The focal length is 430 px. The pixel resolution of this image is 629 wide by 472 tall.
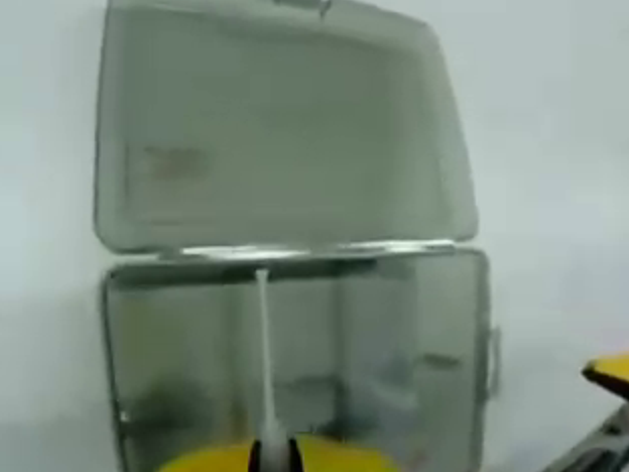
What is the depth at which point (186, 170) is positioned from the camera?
0.491 feet

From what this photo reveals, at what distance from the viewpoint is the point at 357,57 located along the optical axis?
20.2cm

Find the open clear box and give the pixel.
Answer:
(299, 362)

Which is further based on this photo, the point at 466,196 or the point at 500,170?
the point at 500,170

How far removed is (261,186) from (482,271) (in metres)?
0.108

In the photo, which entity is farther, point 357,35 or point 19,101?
point 357,35

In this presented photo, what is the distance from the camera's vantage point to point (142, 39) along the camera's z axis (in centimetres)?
14.7

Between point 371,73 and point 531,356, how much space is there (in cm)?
22.4

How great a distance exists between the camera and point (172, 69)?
0.154m

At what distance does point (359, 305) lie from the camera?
8.18 inches

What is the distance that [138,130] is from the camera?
0.141 meters

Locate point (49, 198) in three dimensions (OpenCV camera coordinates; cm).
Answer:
(-10.4, -1.6, 14.6)

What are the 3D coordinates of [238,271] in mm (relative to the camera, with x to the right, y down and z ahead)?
(-32, 15, 179)

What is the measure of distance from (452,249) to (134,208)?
13.9 cm

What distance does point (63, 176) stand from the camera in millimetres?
149

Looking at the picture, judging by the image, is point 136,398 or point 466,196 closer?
point 136,398

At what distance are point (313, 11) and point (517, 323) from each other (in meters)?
0.232

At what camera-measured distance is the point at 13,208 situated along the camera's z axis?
13.8 cm
